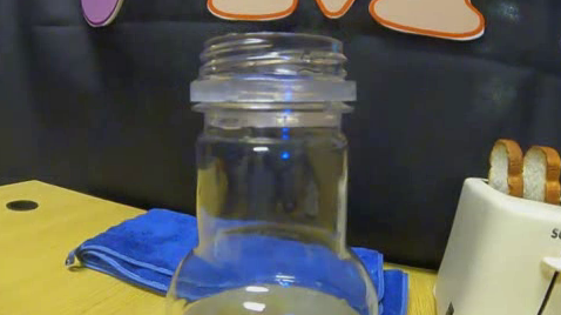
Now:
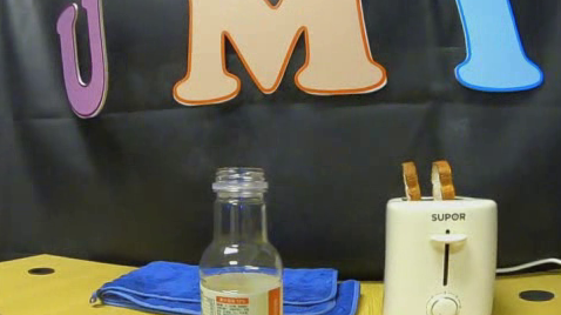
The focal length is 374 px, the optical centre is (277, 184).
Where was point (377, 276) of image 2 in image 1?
[425, 267]
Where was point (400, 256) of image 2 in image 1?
[491, 270]
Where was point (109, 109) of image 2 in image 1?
[125, 17]
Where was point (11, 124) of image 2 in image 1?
[13, 34]
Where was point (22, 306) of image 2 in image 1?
out of view
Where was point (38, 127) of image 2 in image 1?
[42, 35]
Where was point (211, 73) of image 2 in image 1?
out of view
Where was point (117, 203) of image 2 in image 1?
[121, 134]
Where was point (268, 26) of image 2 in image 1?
out of view
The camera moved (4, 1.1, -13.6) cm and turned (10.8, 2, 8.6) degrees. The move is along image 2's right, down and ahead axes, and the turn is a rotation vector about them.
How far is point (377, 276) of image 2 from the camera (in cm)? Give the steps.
Match in image 1: (425, 267)
Lens distortion: too large to triangulate
Depth ≈ 59.3 cm
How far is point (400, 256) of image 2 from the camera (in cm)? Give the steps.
Match in image 1: (491, 270)
Lens distortion: too large to triangulate
Depth ≈ 36.8 cm
